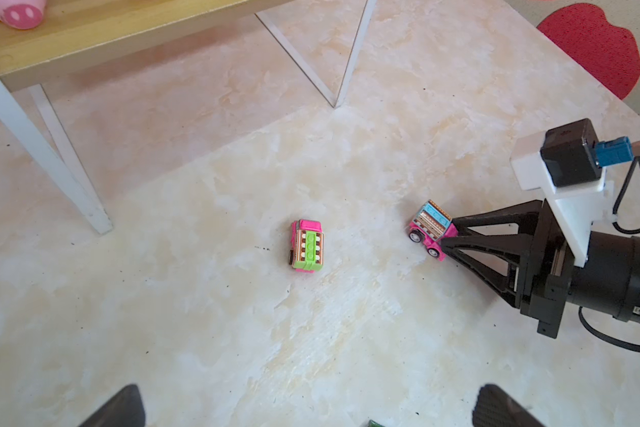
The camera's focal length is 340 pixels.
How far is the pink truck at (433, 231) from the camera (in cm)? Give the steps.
True size ≈ 3.6 cm
Edges: (423, 244), (446, 215)
Apparent size = √((446 − 423)² + (244 − 215)²) = 37 px
Distance = focal length × true size ÷ apparent size = 340 × 3.6 ÷ 37 = 33.1 cm
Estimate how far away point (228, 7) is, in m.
0.228
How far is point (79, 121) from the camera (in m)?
0.357
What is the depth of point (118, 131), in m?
0.359
